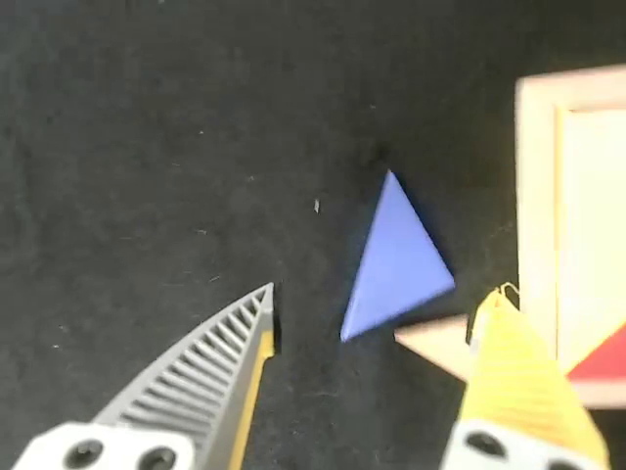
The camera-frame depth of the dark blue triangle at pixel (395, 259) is 0.171 m.
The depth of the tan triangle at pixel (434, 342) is 0.175 m.
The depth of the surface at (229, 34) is 0.163 m.
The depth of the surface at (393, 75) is 0.158 m.
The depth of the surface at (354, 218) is 0.171 m.
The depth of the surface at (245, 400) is 0.096 m.
